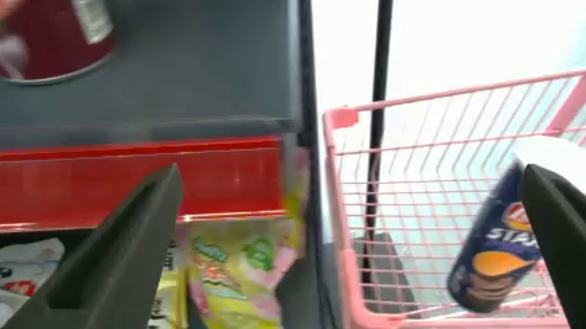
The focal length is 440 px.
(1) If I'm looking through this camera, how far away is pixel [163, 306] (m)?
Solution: 0.536
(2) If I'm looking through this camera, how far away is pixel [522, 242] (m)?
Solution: 0.382
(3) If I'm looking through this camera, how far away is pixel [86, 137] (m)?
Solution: 0.194
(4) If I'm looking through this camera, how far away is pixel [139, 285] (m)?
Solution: 0.098
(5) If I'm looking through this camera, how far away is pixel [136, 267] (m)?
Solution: 0.097
